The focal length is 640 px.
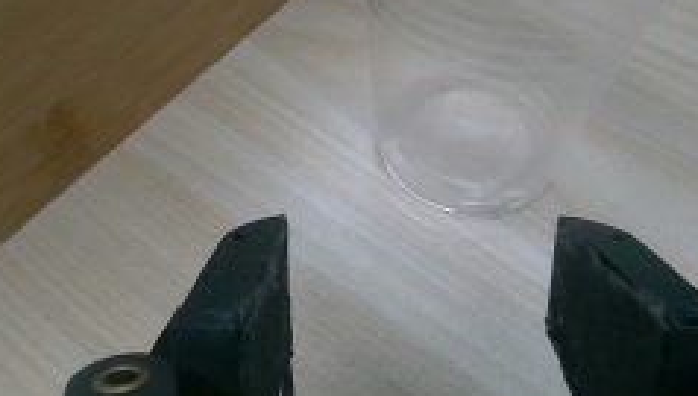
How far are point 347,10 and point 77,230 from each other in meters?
0.10

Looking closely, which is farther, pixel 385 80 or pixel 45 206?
pixel 45 206

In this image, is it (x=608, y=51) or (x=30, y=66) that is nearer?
(x=608, y=51)

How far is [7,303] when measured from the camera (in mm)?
144

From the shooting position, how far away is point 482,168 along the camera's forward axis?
140mm

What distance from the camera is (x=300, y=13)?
19.9cm

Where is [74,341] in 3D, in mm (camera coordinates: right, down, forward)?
(-60, 32, 140)

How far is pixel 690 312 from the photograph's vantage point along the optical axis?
0.07 m

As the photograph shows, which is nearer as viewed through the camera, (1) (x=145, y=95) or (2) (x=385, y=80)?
(2) (x=385, y=80)

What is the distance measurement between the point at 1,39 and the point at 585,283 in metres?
0.12

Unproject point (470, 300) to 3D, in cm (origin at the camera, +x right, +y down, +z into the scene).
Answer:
(2.8, 2.4, 14.5)

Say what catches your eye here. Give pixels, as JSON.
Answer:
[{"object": "clear plastic cup", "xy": [508, 33]}]

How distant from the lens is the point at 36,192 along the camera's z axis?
15.4 centimetres

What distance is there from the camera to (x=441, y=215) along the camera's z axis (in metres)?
0.16

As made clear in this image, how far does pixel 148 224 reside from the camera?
0.16 metres

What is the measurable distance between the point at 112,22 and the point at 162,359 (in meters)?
0.10

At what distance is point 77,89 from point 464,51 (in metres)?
0.09

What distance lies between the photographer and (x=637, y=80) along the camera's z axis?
183 mm
